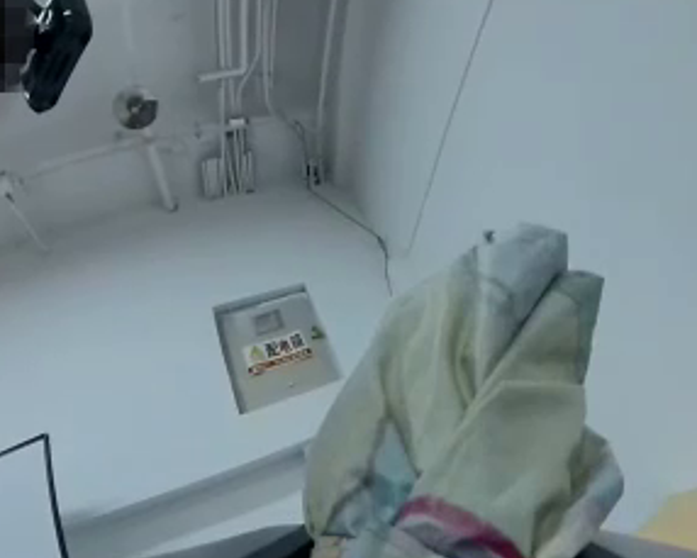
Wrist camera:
Q: Camera-to-surface at x=166, y=464 range?
A: Around 1.287 m.
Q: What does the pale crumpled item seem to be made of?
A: It seems to be made of thin, soft fabric.
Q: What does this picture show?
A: A crumpled, pale fabric item is in the foreground of a white-walled room, with a panel box on the wall and pipes along the ceiling.
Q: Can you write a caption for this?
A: A bundle of pale cloth seen from below in a plain white room.
Q: how far between the surface at x=378, y=376 and the point @ x=461, y=461
A: Around 0.032 m.
Q: Depth to the point @ x=461, y=461, please.
A: Around 0.074 m.
Q: I'm trying to figure out if the surface at x=505, y=527 or the surface at x=625, y=91 is closer to the camera. Which?
A: The surface at x=505, y=527.
